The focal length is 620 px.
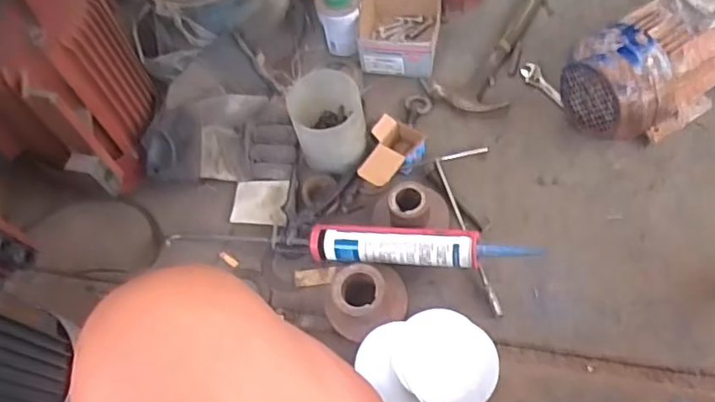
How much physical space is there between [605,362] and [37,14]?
0.836m

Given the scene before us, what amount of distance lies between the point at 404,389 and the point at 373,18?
2.224 ft

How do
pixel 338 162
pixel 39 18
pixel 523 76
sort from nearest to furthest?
pixel 39 18
pixel 338 162
pixel 523 76

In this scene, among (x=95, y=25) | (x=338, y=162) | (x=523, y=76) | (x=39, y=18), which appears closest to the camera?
(x=39, y=18)

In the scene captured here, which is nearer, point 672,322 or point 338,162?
point 672,322

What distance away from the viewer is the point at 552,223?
3.057ft

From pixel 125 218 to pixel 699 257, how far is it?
916 mm

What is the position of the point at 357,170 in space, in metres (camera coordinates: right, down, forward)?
(0.002, -0.047, 0.955)

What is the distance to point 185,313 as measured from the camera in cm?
34.8

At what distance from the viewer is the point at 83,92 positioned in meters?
0.850

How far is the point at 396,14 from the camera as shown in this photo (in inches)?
45.39

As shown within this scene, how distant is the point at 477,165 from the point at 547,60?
10.35 inches

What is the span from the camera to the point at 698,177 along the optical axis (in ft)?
3.091

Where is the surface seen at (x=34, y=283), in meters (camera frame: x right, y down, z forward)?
(-0.469, 0.122, 0.945)

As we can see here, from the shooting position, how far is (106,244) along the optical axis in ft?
3.541

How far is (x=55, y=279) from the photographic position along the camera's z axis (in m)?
0.966

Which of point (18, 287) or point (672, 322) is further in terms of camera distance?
point (18, 287)

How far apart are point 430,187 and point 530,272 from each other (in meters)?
0.198

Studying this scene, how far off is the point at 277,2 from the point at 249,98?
0.180 m

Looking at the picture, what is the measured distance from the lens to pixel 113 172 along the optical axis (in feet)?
2.926

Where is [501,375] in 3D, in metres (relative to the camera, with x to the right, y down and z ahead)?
(0.200, 0.242, 0.829)

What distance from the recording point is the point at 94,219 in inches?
41.64
